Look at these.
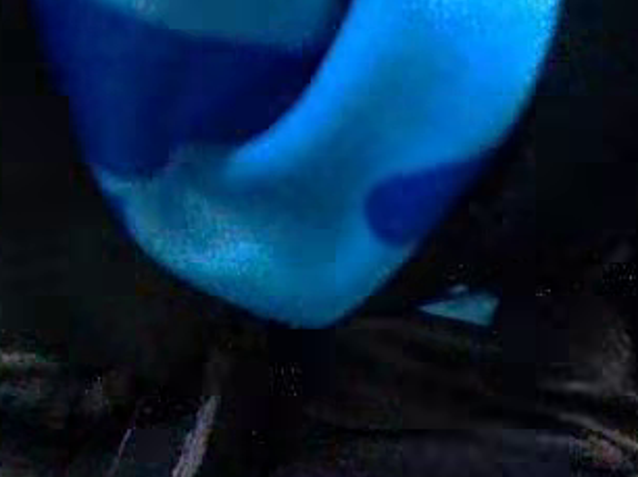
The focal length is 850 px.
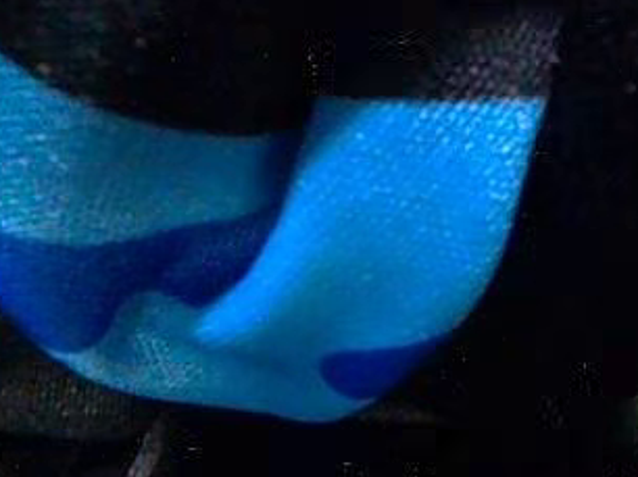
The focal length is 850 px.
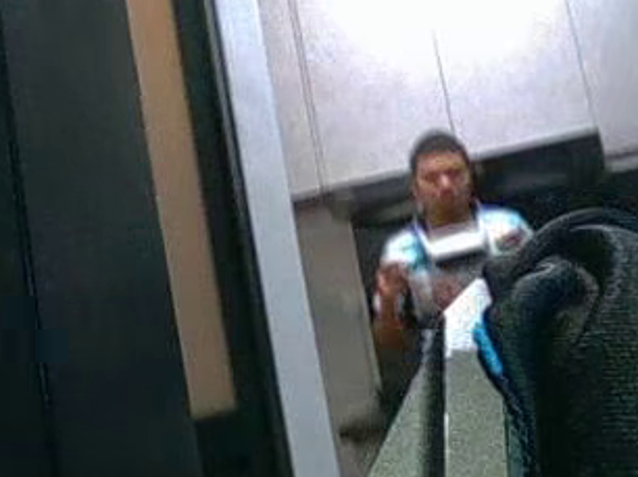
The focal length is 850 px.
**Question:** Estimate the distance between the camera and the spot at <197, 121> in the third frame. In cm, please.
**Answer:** The depth is 102.4 cm.

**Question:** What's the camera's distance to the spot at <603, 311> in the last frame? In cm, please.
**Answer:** I'd estimate 7.9 cm.

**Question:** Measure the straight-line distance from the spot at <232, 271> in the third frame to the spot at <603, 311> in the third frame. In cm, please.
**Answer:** The distance is about 94.2 cm.

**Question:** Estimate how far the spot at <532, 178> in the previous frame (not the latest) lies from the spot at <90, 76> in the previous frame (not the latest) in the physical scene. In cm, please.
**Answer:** I'd say 2.8 cm.

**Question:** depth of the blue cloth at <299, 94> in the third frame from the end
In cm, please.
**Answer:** It's roughly 5.8 cm from the lens.

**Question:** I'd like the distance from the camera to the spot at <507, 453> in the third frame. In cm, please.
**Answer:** Looks like 7.7 cm.

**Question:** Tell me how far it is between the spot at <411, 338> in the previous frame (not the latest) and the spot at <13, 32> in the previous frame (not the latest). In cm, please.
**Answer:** Roughly 3.2 cm in a straight line.

